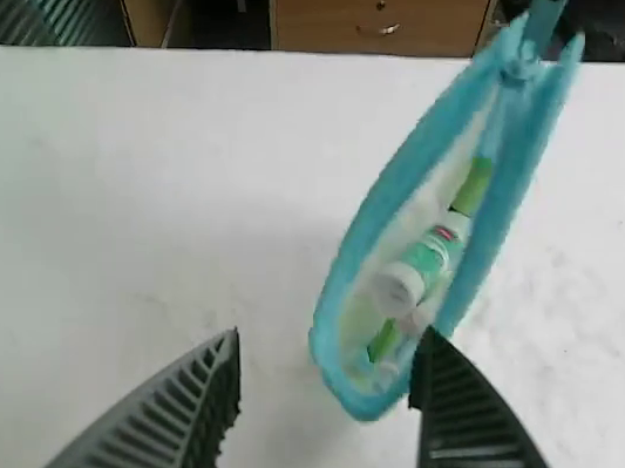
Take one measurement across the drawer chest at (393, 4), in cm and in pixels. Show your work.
Real size ≈ 53.5 cm
Edge pixels: (272, 4), (491, 4)
Apparent size = 491 - 272 = 219 px
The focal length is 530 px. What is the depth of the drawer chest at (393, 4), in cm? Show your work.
Depth = focal length × real size / apparent size = 530 × 53.5 / 219 = 129.5 cm
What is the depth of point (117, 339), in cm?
35.5
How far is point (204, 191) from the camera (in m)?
0.433
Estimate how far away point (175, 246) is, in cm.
40.0
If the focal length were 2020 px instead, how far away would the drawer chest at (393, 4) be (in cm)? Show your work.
Depth = focal length × real size / apparent size = 2020 × 53.5 / 219 = 493.5 cm
